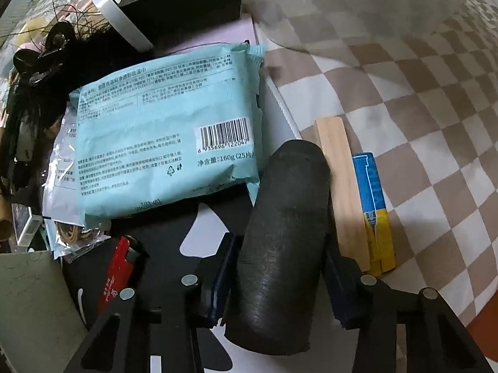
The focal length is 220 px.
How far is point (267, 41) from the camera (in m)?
0.143
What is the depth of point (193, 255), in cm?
12.5
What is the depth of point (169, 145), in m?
0.106
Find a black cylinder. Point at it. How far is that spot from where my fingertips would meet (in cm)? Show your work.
Where the fingertips would meet: pixel (280, 247), depth ≈ 12.9 cm
Black cylinder: pixel (269, 313), depth ≈ 7.8 cm
Ahead = object depth - fingertip depth = 7.8 - 12.9 = -5.1 cm
Right of the fingertips ≈ -0.5 cm
Down from the fingertips ≈ 1.4 cm
Total distance = sqrt(ahead^2 + right^2 + down^2) = sqrt((-5.1)^2 + (-0.5)^2 + 1.4^2) = 5.3 cm
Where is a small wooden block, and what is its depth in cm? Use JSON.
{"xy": [345, 198], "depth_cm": 12.1}
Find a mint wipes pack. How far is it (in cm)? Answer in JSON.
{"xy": [168, 130], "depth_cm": 10.6}
